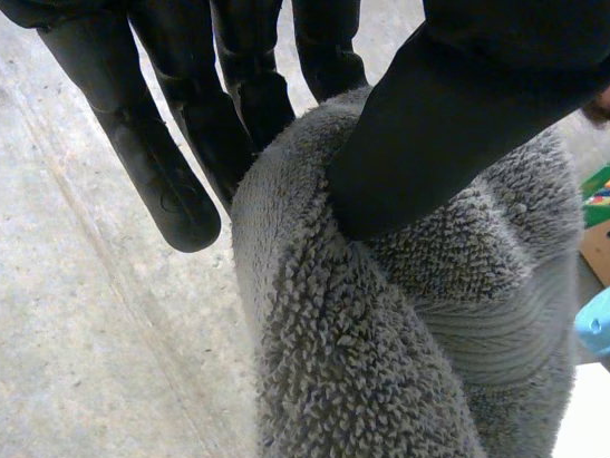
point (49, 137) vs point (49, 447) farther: point (49, 137)
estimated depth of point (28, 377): 68.7 centimeters
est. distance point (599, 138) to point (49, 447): 189.7 centimeters
